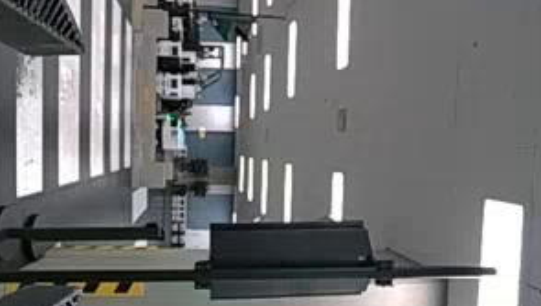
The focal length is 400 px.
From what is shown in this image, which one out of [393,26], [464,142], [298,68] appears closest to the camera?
[464,142]

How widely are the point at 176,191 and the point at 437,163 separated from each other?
11.040 metres

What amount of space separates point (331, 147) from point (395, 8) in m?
1.861

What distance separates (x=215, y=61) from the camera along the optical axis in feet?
43.180

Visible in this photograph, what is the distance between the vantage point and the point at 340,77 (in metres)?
4.691

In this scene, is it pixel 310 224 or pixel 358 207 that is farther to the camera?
pixel 358 207

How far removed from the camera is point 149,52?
699.4 centimetres

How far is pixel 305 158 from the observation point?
611.6 cm

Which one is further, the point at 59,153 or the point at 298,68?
the point at 298,68

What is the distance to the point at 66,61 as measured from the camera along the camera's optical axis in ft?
10.403

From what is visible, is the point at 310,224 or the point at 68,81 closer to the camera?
the point at 310,224

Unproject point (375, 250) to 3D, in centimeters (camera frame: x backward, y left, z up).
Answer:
(-364.0, -92.7, -87.8)

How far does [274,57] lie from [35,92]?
20.542 feet

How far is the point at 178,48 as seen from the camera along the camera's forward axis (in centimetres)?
905.0

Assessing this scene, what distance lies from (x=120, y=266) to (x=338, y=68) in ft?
11.085

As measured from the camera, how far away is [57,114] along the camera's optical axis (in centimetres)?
295.4

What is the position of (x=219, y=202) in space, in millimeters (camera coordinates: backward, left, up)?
(-13276, 1761, -1680)

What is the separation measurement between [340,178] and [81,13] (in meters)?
3.159

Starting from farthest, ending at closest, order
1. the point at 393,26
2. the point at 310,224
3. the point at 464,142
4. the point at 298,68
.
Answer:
the point at 298,68 > the point at 393,26 > the point at 464,142 > the point at 310,224

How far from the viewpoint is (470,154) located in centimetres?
246.4

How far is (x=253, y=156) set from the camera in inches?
401.15

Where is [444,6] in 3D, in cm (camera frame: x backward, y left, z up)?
(-279.0, -114.1, 97.0)

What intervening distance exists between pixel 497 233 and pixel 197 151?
11.825 metres
